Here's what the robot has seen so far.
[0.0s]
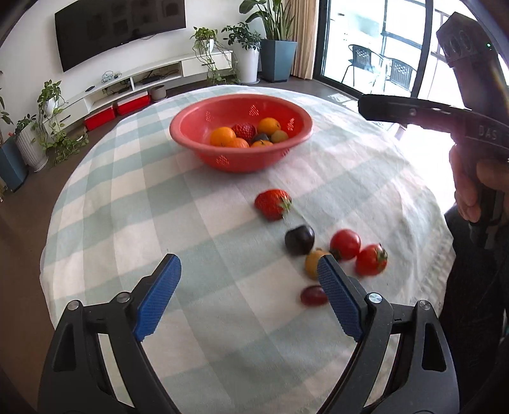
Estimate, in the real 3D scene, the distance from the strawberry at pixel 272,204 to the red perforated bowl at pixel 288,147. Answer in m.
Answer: 0.062
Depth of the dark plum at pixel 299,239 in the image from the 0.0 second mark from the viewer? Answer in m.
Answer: 0.168
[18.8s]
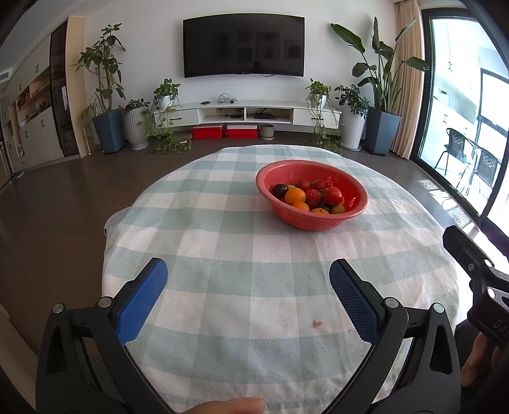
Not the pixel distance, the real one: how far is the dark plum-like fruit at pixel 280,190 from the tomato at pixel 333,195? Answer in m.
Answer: 0.096
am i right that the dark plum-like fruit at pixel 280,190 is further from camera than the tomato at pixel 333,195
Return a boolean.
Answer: True
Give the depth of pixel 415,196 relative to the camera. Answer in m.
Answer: 1.264
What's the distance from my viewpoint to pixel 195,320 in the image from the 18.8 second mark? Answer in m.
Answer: 0.186
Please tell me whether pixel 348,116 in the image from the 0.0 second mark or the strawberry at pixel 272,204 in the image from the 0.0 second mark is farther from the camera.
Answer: pixel 348,116 in the image from the 0.0 second mark
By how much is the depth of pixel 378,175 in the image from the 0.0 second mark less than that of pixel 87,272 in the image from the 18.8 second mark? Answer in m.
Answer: 0.487
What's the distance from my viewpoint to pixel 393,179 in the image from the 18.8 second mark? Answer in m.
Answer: 1.493
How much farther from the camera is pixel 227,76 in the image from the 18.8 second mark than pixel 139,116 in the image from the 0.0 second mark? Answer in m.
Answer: 1.486
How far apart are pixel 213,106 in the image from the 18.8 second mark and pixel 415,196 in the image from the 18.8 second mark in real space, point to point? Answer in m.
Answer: 2.137
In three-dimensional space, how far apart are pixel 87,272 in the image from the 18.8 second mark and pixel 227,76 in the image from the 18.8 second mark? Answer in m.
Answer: 2.243
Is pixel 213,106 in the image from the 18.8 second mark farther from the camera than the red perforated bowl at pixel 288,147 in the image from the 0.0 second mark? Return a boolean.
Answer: True
